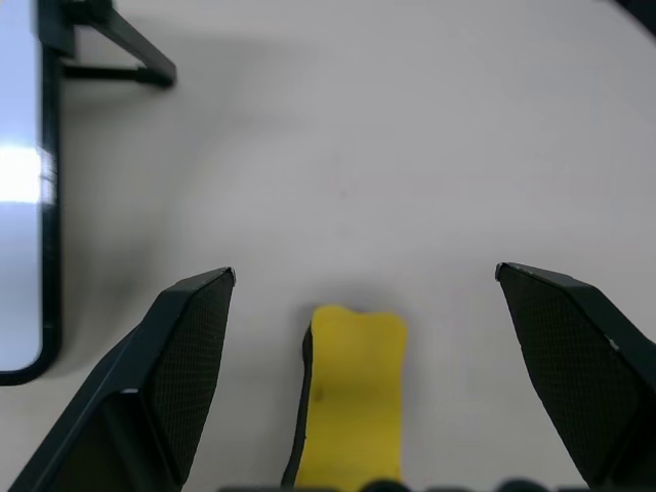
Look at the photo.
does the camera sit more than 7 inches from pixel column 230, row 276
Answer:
No
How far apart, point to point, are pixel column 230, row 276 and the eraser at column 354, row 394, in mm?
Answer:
Just about 63 millimeters.
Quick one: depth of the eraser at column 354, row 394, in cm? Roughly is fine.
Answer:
The eraser at column 354, row 394 sits about 13 centimeters away.
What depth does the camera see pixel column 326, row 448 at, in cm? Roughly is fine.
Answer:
Its depth is about 13 centimeters.
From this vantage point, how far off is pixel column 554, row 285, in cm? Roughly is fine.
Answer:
Pixel column 554, row 285 sits about 8 centimeters away.
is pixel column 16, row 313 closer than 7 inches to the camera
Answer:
Yes
